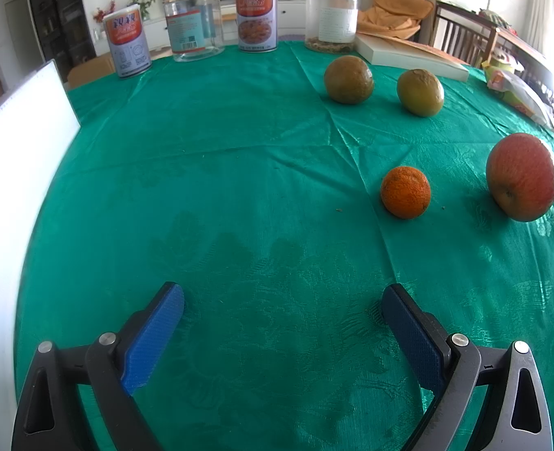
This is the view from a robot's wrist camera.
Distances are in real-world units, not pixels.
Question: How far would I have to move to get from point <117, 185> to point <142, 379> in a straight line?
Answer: I get 14.9 centimeters.

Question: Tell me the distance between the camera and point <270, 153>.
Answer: Somewhere near 17.4 centimeters.

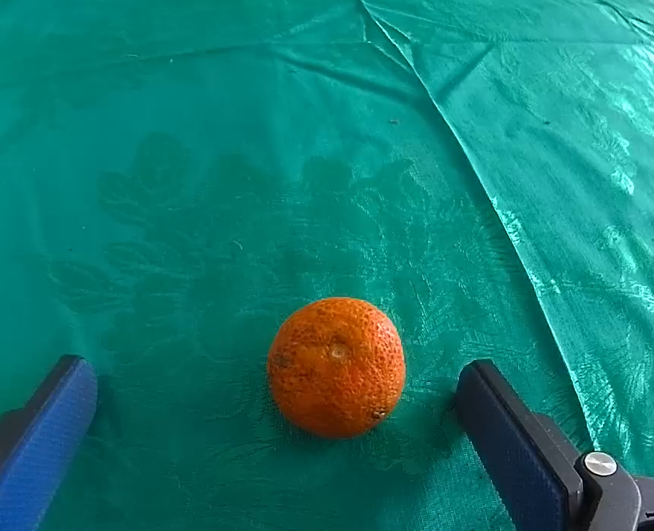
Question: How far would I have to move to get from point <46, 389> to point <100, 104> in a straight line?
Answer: I get 13.1 centimeters.

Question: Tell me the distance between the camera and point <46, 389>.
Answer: Somewhere near 8.9 centimeters.

